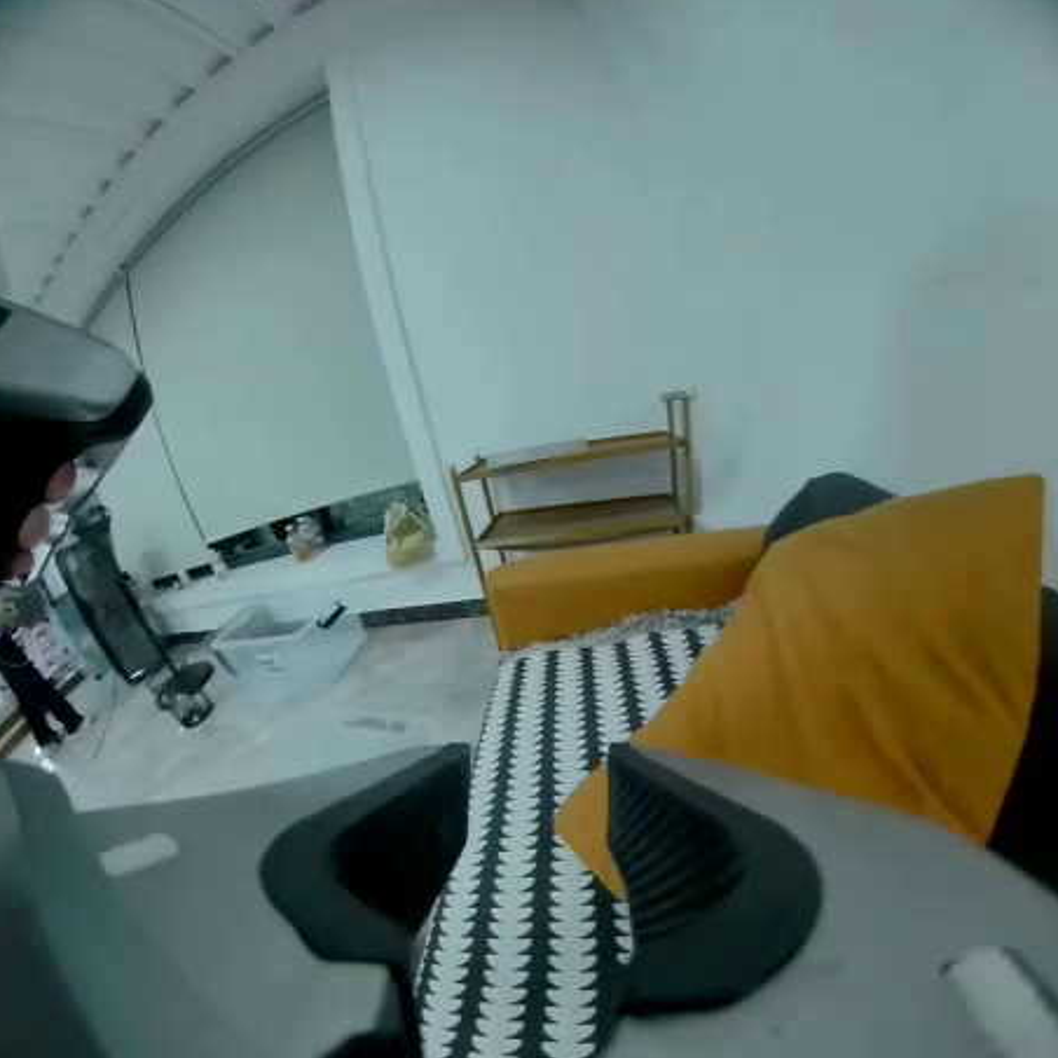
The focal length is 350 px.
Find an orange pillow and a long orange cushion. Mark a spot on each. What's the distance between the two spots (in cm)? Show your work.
Orange pillow: at (850, 623), depth ~ 25.3 cm
Long orange cushion: at (565, 593), depth ~ 66.1 cm
Offset across the image ~ 22.2 cm
Depth offset = 66.1 - 25.3 = 40.8 cm
Straight-line distance = sqrt(offset across the image**2 + depth offset**2) = sqrt(22.2**2 + 40.8**2) = 46.4 cm
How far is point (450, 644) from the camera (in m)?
1.422
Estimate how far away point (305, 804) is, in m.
0.063
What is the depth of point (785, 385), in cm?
70.9
